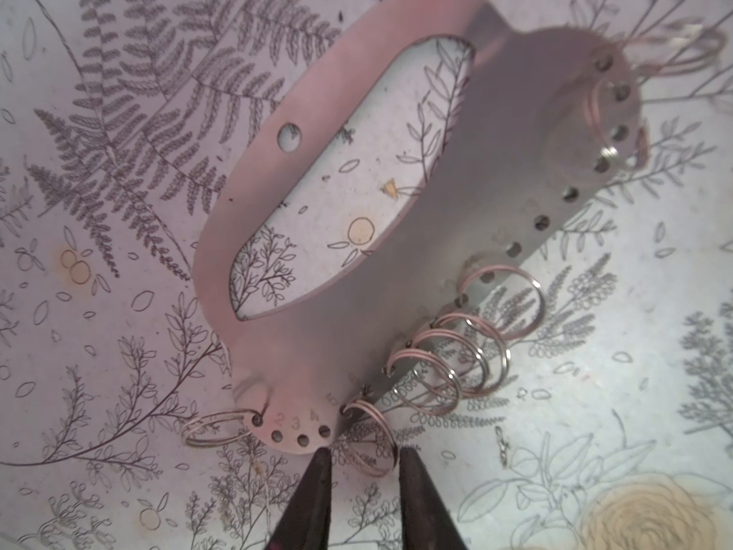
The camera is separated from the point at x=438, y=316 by 95 mm.
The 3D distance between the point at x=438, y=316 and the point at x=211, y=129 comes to 93 mm.
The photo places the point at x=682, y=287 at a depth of 87 mm.
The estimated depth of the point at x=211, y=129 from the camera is 103 mm.
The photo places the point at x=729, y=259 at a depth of 85 mm.
